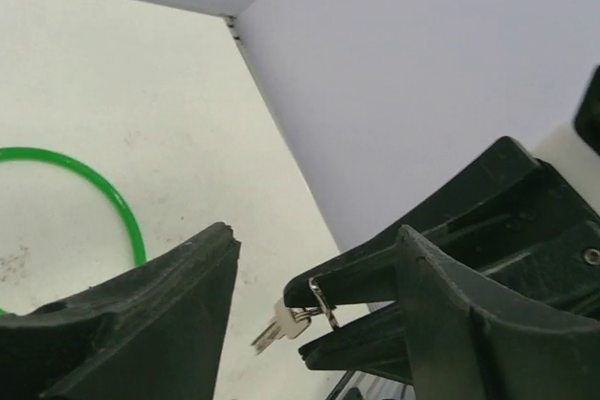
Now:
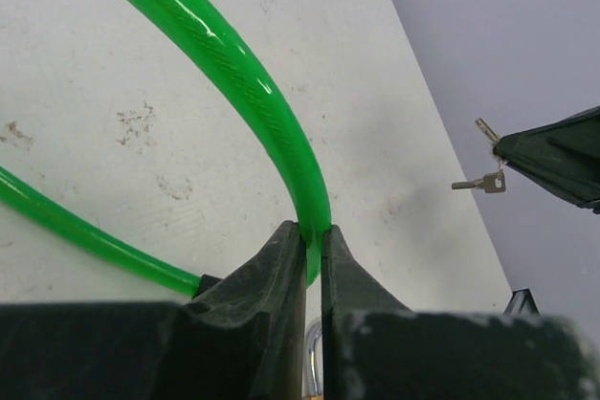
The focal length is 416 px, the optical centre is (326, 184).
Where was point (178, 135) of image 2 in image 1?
[49, 263]
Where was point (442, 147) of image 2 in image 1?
[308, 215]
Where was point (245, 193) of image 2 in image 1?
hidden
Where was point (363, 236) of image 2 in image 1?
hidden
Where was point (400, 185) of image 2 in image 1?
[258, 257]
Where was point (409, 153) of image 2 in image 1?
[269, 228]
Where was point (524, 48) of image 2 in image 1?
[367, 130]
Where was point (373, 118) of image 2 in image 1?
[233, 206]
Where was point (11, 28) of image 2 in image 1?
out of view
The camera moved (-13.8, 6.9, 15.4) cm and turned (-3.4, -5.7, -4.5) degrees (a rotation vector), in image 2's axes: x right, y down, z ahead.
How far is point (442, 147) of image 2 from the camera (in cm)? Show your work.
In image 1: (308, 215)
Lens distortion: small
Corrected for the turn = (308, 215) rotated by (3.4, 5.7, 4.5) degrees = (348, 190)
Shift in x = 348 - 442 = -94 px
Pixels from centre = 348 - 326 = 22 px
Depth = (focal length * move right - pixels from centre * move ahead) / shift = (416 * (-13.8) - 22 * 15.4) / (-94) = (-5740.8 - 338.8) / (-94) = -6079.6 / (-94) = 64.7 cm
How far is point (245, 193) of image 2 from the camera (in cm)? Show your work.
In image 1: hidden, so can't triangulate
Estimated depth: about 31.6 cm
